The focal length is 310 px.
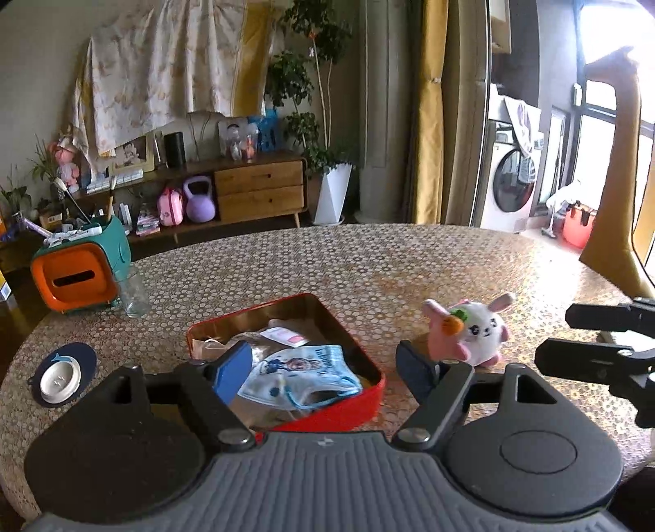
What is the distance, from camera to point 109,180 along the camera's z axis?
139.2 centimetres

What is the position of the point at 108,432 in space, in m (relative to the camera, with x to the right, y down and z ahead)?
(-0.047, 0.035, 0.047)

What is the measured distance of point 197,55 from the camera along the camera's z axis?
1301 mm

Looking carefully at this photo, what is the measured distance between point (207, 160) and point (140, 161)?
0.438 meters

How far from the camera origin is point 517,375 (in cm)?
7.6

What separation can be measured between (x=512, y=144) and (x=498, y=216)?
0.514m

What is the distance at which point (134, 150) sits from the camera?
1.514m

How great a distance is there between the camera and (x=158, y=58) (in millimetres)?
1213

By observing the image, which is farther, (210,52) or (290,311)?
(210,52)

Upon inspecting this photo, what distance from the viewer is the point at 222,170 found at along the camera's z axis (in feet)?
4.961

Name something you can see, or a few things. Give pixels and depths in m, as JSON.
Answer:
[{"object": "plush rabbit", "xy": [471, 330], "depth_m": 0.327}, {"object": "red tin", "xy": [328, 413], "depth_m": 0.262}, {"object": "round bench", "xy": [369, 262], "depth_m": 0.617}, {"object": "small white sachet", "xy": [285, 336], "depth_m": 0.353}]

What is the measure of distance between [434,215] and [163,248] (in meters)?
1.676

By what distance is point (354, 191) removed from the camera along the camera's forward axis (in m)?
2.014

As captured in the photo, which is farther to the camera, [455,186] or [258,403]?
[455,186]

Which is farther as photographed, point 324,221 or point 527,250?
point 324,221

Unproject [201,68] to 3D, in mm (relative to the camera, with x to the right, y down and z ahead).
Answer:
(-699, -1155, 1348)

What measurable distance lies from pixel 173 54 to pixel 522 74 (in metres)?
2.404

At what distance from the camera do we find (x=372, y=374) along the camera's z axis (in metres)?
0.316
